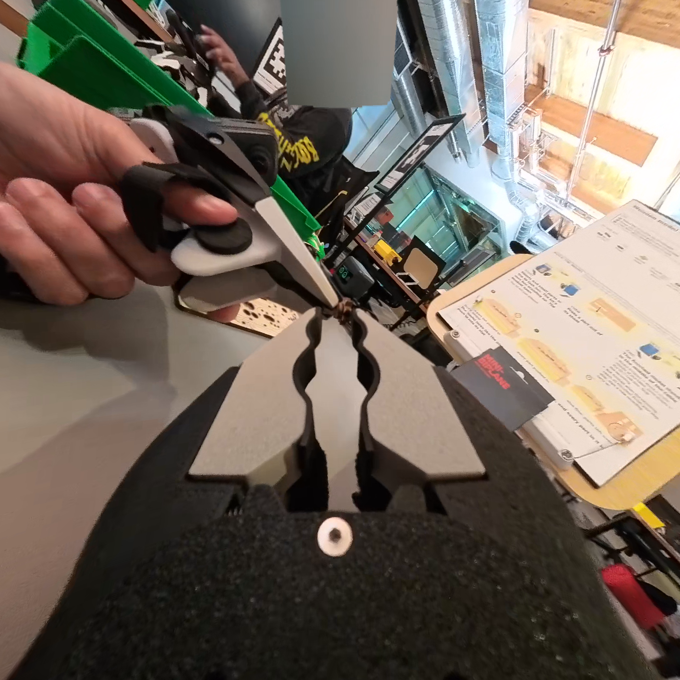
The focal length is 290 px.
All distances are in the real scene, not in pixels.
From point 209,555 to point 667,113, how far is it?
454.3 centimetres

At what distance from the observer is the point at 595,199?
161.09 inches

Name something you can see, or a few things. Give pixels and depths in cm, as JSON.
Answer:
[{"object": "punched-out plywood sheet", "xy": [265, 320], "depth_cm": 31.8}, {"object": "grey table", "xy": [73, 386], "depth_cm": 13.9}, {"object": "wooden board", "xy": [453, 308], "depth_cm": 45.1}, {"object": "black card", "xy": [504, 383], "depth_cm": 35.6}]

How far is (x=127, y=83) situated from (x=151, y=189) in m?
0.19

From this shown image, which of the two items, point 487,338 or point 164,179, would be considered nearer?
point 164,179

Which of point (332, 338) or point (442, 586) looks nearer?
point (442, 586)

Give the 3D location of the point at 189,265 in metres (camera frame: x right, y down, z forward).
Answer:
(-0.068, -0.033, 0.128)

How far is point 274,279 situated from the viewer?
6.50 inches

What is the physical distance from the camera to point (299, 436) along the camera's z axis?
7.2 cm

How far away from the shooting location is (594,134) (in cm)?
328.5

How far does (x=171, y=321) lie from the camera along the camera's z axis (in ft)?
0.71

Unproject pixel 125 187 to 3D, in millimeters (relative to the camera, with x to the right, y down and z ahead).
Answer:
(-90, -64, 119)

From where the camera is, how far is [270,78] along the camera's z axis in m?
1.46

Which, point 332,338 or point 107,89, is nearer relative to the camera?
point 107,89

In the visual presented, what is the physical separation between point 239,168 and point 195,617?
0.17 metres

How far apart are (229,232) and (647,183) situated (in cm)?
450.2

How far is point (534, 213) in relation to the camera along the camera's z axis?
14.856 ft

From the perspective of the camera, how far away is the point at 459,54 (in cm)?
332.1
